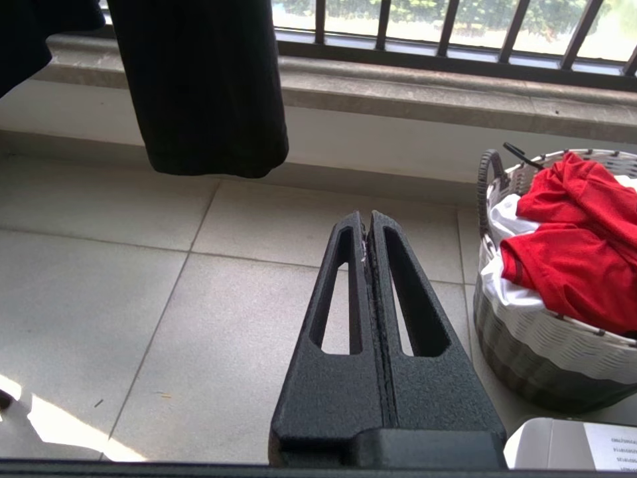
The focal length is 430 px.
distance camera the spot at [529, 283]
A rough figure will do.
19in
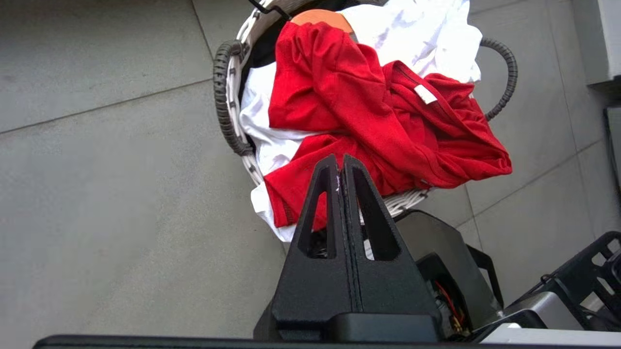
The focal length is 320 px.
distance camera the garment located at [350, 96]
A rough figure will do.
15in
